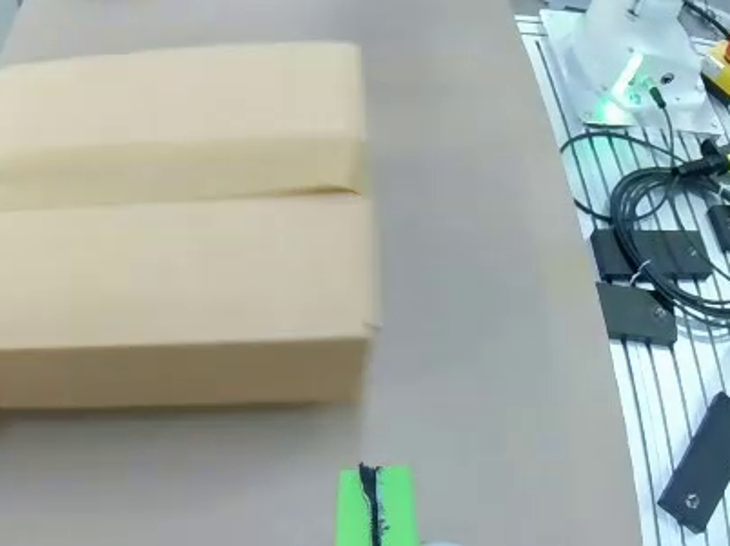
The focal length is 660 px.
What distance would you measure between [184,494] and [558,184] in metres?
0.423

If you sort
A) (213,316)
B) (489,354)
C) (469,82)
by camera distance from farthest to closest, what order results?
(469,82) → (489,354) → (213,316)

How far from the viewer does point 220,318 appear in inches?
14.32

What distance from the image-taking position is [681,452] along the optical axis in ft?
2.040

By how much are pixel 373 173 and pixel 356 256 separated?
211mm

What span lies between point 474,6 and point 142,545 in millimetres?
654

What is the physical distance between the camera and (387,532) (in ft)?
0.403

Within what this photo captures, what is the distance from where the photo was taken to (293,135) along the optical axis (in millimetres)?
431

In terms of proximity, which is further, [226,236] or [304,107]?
[304,107]

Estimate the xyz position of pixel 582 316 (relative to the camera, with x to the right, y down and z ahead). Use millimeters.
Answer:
(181, 34, 528)

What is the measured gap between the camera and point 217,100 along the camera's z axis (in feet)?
1.466

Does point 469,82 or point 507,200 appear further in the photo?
point 469,82

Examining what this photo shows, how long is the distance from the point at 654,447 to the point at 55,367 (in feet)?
1.864

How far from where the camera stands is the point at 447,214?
568mm

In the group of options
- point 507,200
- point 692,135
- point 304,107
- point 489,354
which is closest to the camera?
point 304,107

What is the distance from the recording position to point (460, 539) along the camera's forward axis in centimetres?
43.3

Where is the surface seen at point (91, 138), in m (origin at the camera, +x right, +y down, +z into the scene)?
(-0.189, -0.096, 0.426)

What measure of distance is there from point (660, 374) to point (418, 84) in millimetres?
401

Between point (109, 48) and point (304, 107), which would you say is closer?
point (304, 107)

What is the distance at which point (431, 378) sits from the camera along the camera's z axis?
1.610ft

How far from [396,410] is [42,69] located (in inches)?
15.13

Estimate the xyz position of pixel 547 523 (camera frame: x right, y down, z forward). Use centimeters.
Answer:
(13.5, 17.9, 44.1)

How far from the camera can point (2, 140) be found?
0.424 metres
